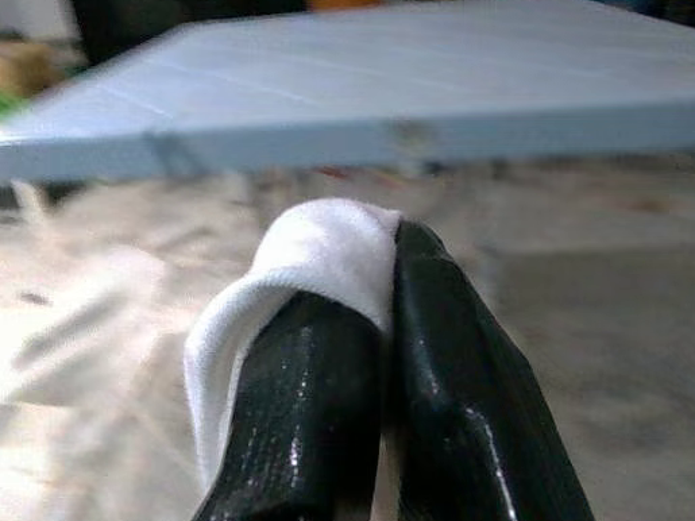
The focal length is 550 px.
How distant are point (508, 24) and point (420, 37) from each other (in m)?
0.147

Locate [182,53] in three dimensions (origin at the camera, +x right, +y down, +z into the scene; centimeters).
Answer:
(-27.1, -34.0, 87.3)

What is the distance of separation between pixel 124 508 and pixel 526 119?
92.7 cm

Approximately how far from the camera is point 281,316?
67mm

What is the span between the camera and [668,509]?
90.2 cm

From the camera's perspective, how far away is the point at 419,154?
1.598ft

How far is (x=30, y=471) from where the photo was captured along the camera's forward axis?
1.047 meters

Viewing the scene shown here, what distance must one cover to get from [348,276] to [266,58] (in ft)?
2.609

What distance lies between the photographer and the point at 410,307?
6.6 cm

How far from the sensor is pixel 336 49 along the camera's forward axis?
824 mm

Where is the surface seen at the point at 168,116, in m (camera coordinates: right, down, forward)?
(-0.177, -0.142, 0.526)

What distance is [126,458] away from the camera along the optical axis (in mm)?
1058

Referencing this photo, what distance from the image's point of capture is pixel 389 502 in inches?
2.92
